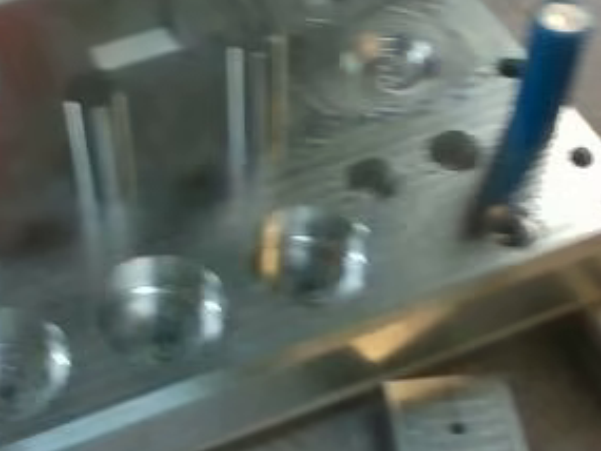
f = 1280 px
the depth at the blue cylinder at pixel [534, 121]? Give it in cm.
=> 43.7 centimeters
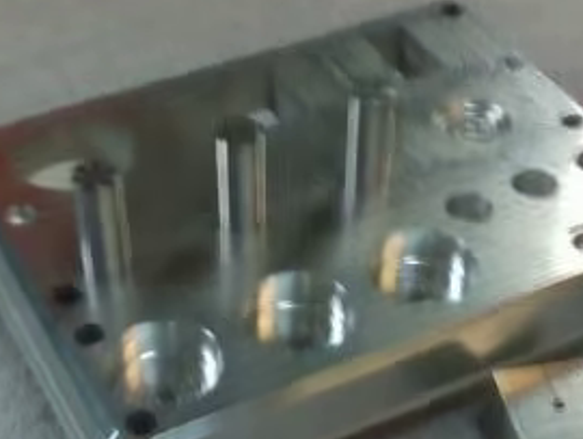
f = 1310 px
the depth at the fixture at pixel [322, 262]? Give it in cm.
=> 48.5 centimeters
